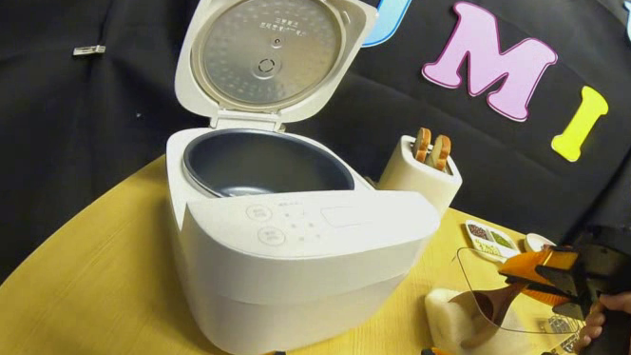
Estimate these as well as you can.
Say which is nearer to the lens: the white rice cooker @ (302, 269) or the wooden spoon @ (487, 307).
the white rice cooker
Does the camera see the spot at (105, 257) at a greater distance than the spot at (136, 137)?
no
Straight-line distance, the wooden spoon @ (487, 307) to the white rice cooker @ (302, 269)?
293 mm
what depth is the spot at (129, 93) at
694 mm
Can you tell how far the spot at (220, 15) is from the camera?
302 mm
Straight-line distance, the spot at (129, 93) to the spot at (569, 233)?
1527 mm
